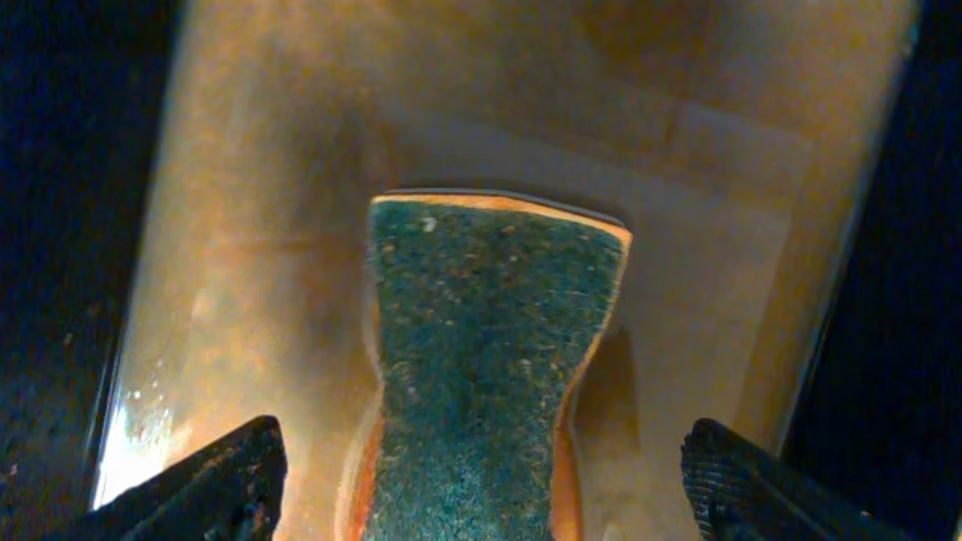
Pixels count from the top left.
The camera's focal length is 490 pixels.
For the fingertips to be even with the green sponge, the arm must advance 1.8 centimeters.
In the camera picture, the jaws need to travel toward the green sponge by going up.
